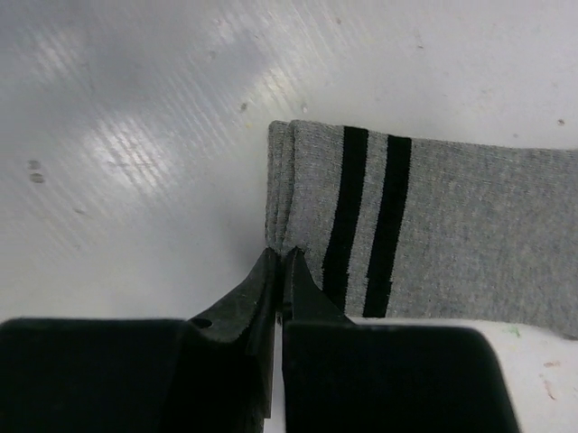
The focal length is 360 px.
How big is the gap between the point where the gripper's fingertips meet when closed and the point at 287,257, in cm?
1.4

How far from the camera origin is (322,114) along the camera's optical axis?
0.477 ft

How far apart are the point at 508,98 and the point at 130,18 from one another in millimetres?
158

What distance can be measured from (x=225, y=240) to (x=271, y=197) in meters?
0.027

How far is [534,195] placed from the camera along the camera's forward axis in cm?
16.0

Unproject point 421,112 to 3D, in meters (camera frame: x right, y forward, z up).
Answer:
(0.053, 0.151, 0.044)

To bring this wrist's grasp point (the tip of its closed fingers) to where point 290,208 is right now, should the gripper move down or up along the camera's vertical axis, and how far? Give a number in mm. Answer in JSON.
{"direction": "up", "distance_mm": 21}

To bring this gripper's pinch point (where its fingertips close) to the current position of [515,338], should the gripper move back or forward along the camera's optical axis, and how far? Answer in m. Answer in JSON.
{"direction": "forward", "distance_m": 0.029}

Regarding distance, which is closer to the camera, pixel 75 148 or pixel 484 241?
pixel 75 148

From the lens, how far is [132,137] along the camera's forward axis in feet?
0.450

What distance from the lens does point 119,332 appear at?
0.033m

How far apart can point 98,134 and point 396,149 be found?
0.118 meters

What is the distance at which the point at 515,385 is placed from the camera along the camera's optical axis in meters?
0.183

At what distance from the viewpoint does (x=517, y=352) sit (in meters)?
0.180

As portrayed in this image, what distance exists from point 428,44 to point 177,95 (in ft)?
0.341

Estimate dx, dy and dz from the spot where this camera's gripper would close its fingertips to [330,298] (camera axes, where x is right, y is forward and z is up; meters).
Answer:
(0.020, 0.006, -0.018)

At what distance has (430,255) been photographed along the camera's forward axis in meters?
0.158

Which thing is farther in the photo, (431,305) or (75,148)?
(431,305)

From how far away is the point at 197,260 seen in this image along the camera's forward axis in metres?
0.149

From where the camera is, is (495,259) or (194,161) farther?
(495,259)

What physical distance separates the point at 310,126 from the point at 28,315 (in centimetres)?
13.8

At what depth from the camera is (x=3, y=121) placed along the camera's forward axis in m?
0.130

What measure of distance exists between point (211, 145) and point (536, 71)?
0.144 m

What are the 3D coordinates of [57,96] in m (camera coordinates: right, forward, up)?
(-0.089, 0.131, 0.044)

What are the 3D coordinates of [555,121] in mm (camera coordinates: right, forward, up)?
(118, 160, 43)
